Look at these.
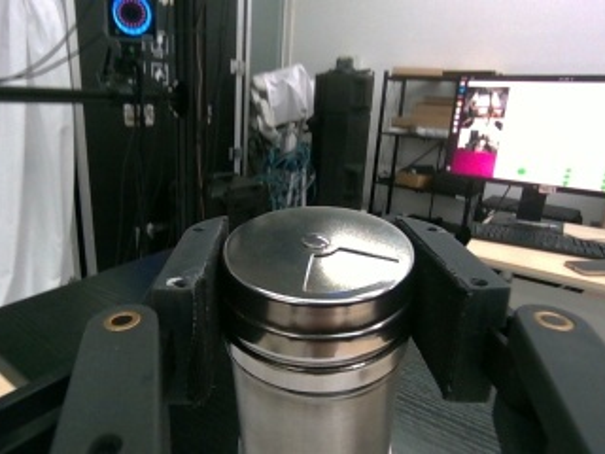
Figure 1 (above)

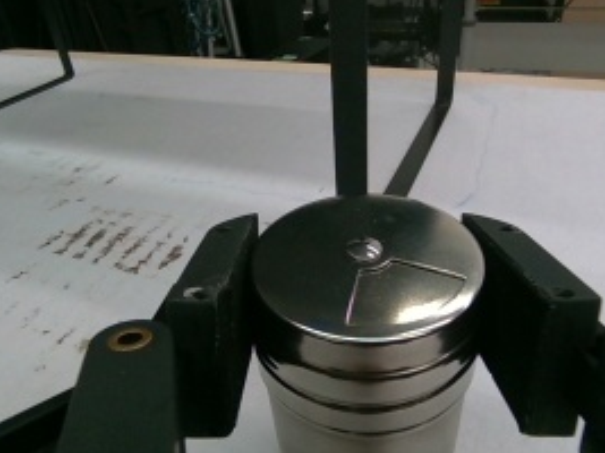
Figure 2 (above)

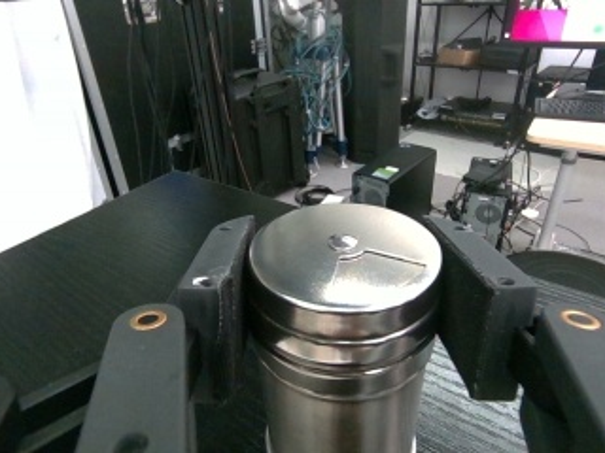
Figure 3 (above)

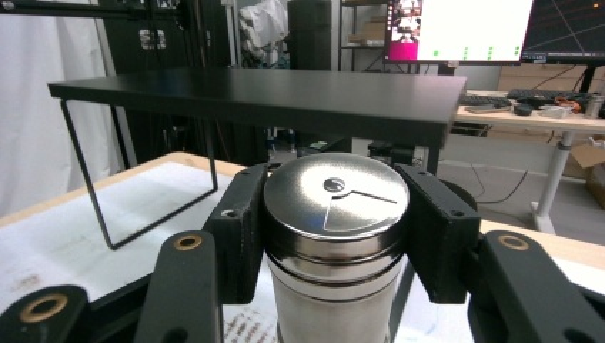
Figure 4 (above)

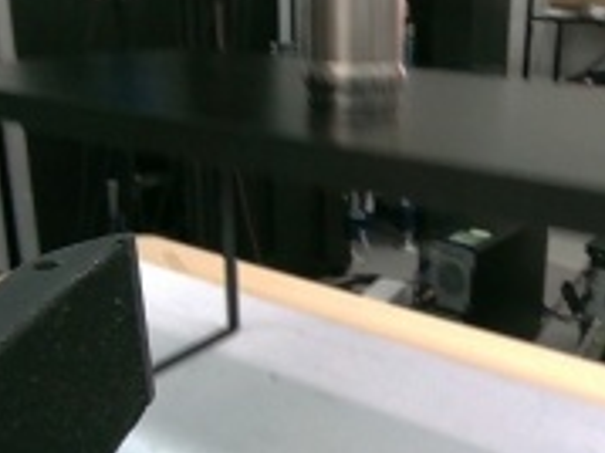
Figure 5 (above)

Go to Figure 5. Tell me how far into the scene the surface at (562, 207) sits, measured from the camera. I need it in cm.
19
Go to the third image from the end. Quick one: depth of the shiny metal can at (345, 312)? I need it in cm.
7
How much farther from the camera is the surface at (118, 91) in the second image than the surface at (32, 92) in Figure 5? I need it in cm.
9
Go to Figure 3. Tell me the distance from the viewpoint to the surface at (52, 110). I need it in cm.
155
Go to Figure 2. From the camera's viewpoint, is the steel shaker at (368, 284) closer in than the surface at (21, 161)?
Yes.
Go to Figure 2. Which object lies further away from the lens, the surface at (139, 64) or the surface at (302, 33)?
surface at (302, 33)
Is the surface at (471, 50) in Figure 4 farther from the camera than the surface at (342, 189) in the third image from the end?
No.
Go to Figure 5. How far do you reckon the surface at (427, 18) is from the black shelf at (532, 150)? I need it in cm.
243
